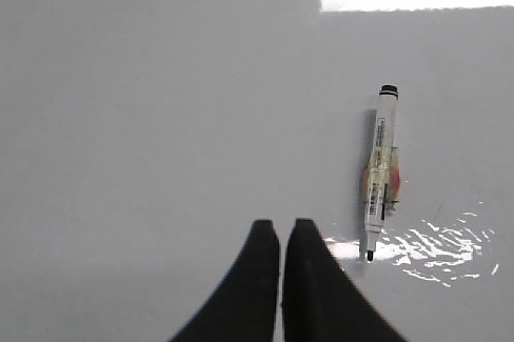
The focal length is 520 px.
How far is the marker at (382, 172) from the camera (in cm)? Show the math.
True size ≈ 12.0 cm
Endpoints: (378, 237), (389, 85)
Size in pixels = √((389 − 378)² + (237 − 85)²) = 152 px
Depth = focal length × true size ÷ size in pixels = 520 × 12.0 ÷ 152 = 41.1 cm
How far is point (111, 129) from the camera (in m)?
0.43
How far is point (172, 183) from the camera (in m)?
0.42
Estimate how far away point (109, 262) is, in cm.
40.0
